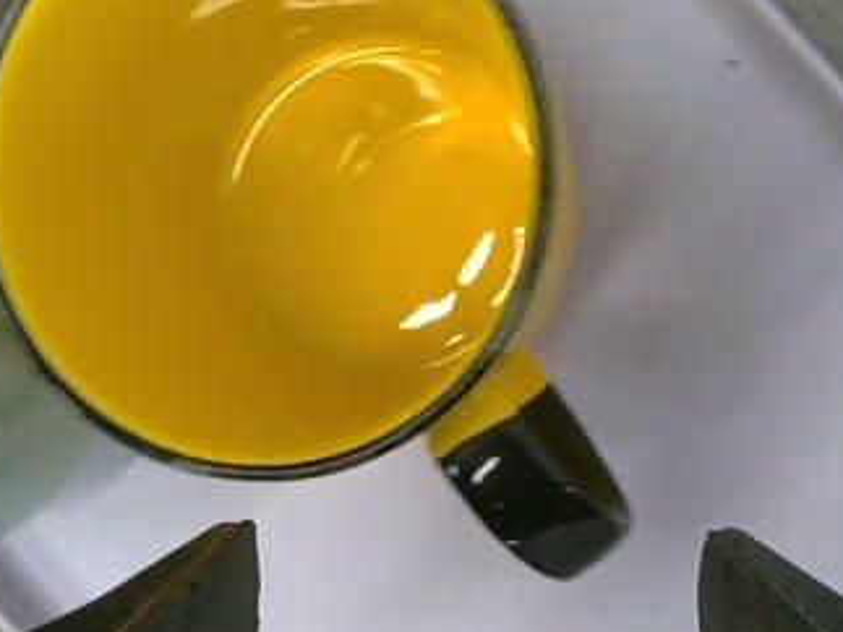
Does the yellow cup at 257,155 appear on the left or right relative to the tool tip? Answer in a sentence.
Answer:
Aligning the TCP with the yellow cup at 257,155 requires a shift to the left.
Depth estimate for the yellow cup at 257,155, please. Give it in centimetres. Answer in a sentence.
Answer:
The z-distance from the camera to the yellow cup at 257,155 is 21 cm.
